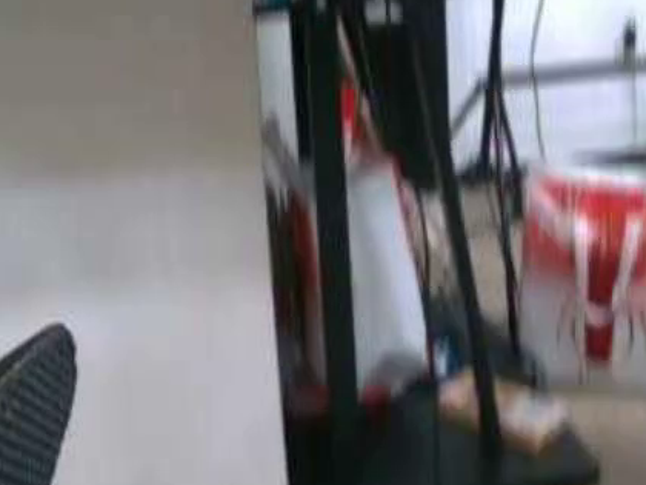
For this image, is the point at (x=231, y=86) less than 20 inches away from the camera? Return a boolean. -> False
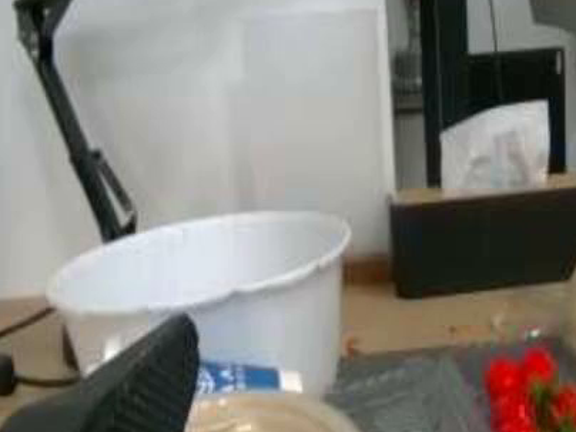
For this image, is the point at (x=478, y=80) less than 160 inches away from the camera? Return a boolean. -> True
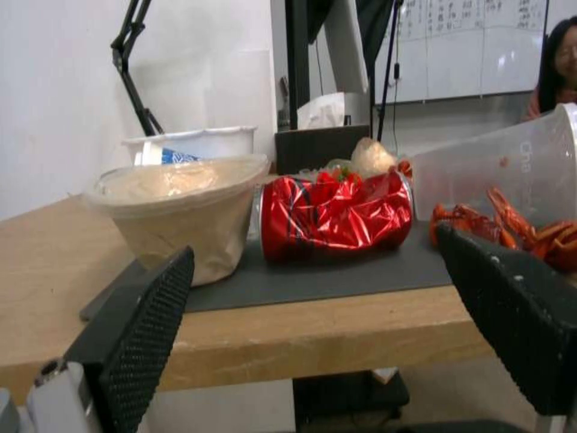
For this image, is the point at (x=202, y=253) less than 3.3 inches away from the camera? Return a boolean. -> False
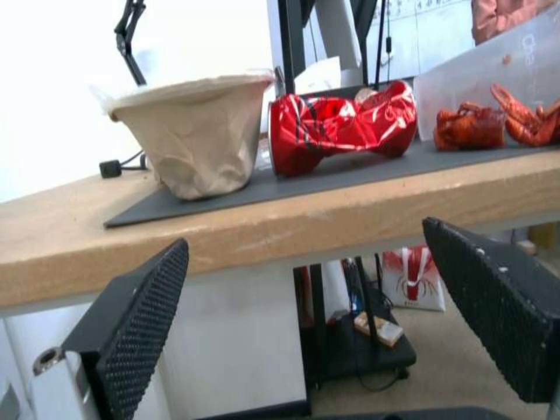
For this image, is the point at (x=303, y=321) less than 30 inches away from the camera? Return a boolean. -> False
